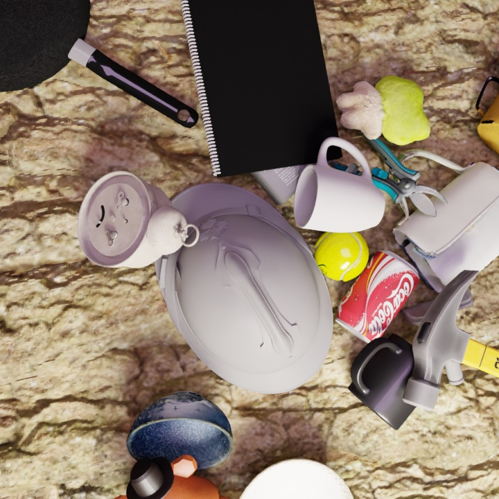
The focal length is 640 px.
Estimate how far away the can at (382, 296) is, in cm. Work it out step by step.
Endpoints: (403, 258), (351, 333)
Physical span ≈ 11.1 cm
Span in the image = √((403 − 351)² + (333 − 258)²) = 91 px
Distance = focal length × physical span / span in the image = 640 × 11.1 / 91 = 78.1 cm
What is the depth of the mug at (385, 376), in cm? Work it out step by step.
Endpoints: (395, 334), (395, 429)
Physical span ≈ 11.4 cm
Span in the image = 429 − 334 = 95 px
Distance = focal length × physical span / span in the image = 640 × 11.4 / 95 = 76.8 cm
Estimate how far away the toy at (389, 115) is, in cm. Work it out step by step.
Endpoints: (336, 102), (423, 102)
Physical span ≈ 10.8 cm
Span in the image = 423 − 336 = 87 px
Distance = focal length × physical span / span in the image = 640 × 10.8 / 87 = 79.4 cm
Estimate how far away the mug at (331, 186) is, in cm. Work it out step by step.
Endpoints: (340, 138), (341, 233)
Physical span ≈ 10.8 cm
Span in the image = √((341 − 340)² + (233 − 138)²) = 95 px
Distance = focal length × physical span / span in the image = 640 × 10.8 / 95 = 72.8 cm
